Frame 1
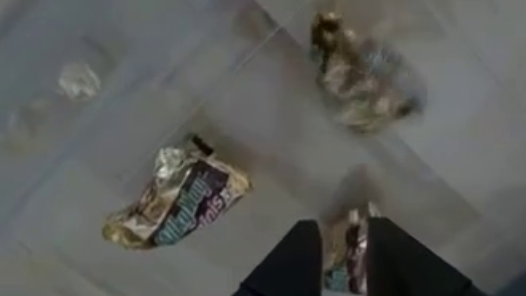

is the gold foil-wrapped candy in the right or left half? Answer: Right
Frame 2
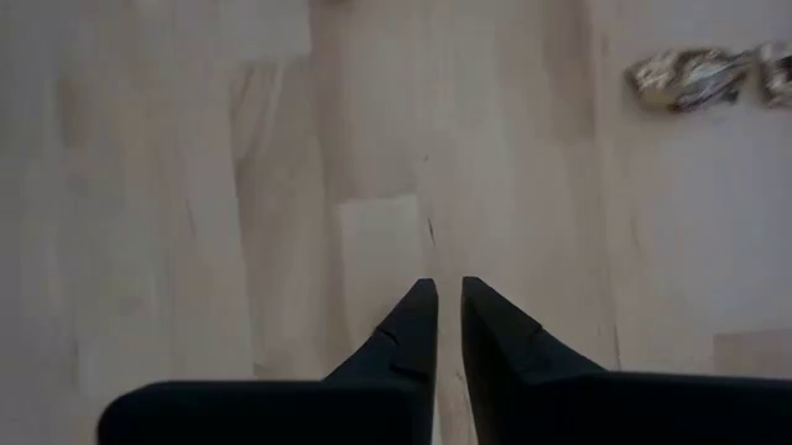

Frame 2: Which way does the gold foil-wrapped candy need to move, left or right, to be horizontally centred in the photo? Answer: Left
